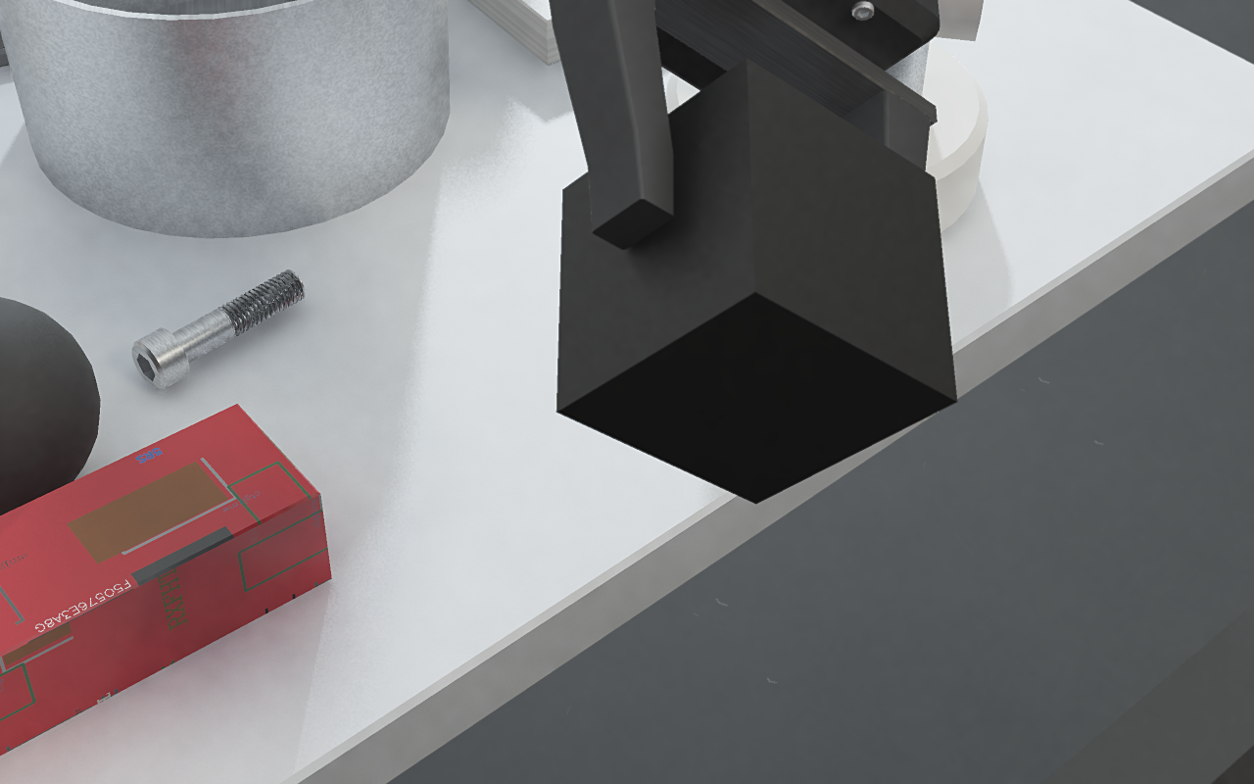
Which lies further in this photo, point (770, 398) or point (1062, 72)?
point (1062, 72)

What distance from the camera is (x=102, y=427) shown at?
64.8 centimetres

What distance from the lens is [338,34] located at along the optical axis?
2.231 ft

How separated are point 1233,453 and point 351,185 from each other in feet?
3.223

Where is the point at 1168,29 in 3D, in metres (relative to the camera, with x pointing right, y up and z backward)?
(0.230, 0.154, -0.834)

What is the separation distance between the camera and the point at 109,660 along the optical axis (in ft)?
1.828

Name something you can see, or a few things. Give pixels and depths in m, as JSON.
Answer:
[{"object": "bolt", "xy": [212, 330], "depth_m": 0.664}]

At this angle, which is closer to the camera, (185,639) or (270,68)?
(185,639)

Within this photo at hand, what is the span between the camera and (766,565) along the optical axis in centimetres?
142.4

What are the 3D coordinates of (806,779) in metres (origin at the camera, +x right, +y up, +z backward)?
(0.118, -0.254, -1.288)

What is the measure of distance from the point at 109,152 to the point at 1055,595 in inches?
35.06

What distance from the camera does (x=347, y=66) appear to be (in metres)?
0.691

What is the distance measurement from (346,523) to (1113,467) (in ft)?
3.271

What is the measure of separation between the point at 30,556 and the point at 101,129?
199mm

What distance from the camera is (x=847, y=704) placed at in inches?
52.50

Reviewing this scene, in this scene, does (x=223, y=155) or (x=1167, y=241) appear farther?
(x=1167, y=241)

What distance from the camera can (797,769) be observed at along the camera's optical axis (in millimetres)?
1293

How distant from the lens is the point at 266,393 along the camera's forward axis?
662mm
